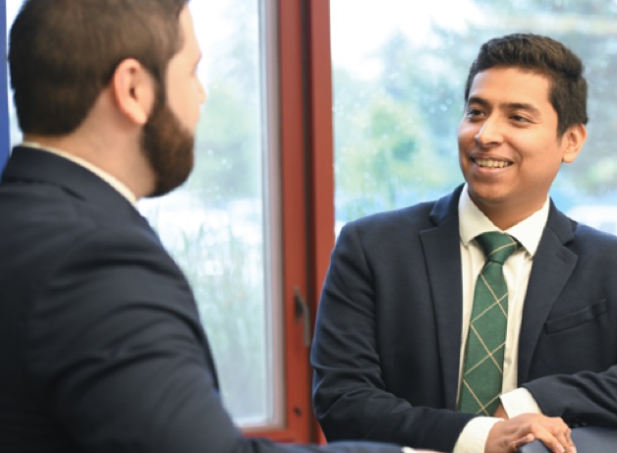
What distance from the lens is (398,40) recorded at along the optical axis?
3.77 m

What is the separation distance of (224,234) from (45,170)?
2.17m

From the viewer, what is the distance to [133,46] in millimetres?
1327

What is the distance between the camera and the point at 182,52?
4.53 feet

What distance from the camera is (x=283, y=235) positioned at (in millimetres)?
3527

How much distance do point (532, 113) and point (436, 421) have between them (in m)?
0.79

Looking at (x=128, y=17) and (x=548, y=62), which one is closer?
(x=128, y=17)

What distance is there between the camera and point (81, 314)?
3.65 ft

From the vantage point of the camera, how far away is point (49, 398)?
1.16m

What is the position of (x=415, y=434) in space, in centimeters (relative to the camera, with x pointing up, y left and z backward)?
(-44, -22, -211)

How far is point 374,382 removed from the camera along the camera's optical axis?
2312mm

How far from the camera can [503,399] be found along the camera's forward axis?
7.05ft

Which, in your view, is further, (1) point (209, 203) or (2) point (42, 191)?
(1) point (209, 203)

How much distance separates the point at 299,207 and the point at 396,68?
0.67 m

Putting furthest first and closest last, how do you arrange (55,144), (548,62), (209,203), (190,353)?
(209,203), (548,62), (55,144), (190,353)

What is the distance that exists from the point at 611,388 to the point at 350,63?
1877 mm

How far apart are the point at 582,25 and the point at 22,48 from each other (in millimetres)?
3212

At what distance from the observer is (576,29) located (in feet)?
13.5

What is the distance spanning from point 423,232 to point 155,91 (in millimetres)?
1200

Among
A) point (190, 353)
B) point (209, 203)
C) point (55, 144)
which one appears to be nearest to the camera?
point (190, 353)

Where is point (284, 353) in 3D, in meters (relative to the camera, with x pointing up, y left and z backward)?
(-0.44, 0.08, -3.53)

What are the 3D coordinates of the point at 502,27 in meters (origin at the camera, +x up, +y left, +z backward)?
(0.78, -0.76, -3.95)

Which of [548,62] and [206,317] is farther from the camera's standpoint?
[206,317]
